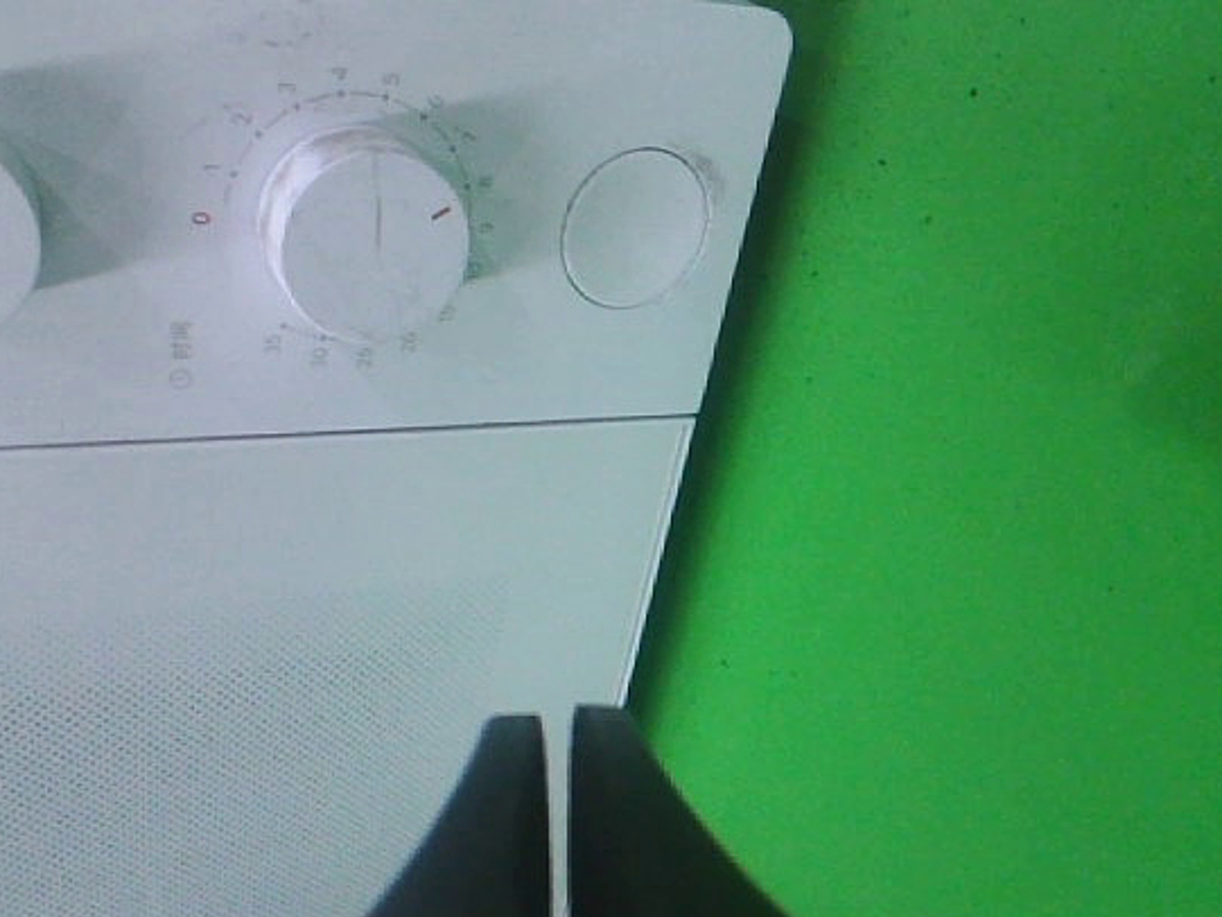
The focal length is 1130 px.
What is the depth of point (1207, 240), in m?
0.172
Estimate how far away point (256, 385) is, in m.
0.227
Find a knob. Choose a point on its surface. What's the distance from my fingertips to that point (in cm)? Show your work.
Where the fingertips would meet: at (533, 794), depth ≈ 12.0 cm
Knob: at (369, 220), depth ≈ 20.0 cm
Ahead = object depth − fingertip depth = 20.0 − 12.0 = 8.0 cm
Right of the fingertips ≈ -2.9 cm
Down from the fingertips ≈ -8.1 cm
Total distance = √(ahead² + right² + down²) = √(8.0² + (-2.9)² + (-8.1)²) = 11.7 cm
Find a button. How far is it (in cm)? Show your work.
Location: (635, 224)
Edges: (576, 286), (693, 169)
Apparent size = √((693 − 576)² + (286 − 169)²) = 165 px
True size ≈ 3.4 cm
Depth = focal length × true size ÷ apparent size = 1130 × 3.4 ÷ 165 = 23.3 cm
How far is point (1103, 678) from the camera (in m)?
0.189
